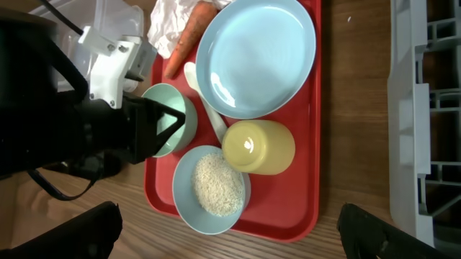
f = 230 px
Tell me whether the white tissue or the red tray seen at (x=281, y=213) is closer to the end effector's fingertips.
=> The red tray.
Give me the side offset to the yellow cup, measured from the fingertips.
=> 3.0cm to the right.
what's the forward distance to the yellow cup from the fingertips along the approach axis
=> ~14.5cm.
